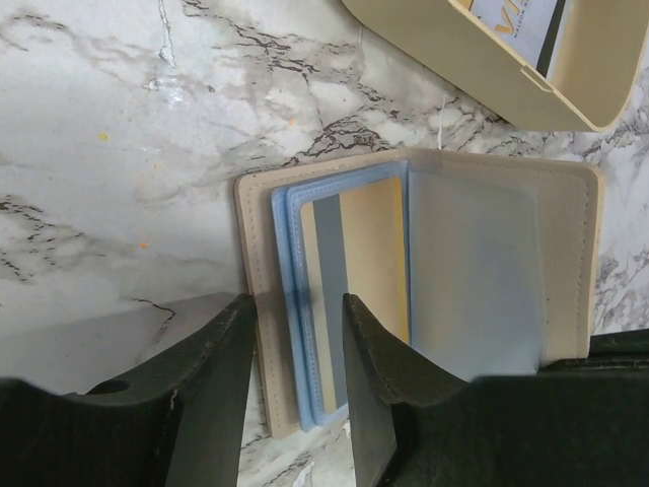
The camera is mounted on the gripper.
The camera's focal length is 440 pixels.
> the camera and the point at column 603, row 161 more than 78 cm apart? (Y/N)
N
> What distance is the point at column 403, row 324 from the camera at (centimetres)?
It's roughly 19.8 cm from the lens.
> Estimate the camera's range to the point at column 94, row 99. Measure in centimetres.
Looks like 11.3 cm.
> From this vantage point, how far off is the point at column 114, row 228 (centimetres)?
12.1 cm, roughly.
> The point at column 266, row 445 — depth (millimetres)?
172 mm or so.
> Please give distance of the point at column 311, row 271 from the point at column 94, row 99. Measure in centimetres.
About 8.7 cm, straight-line.
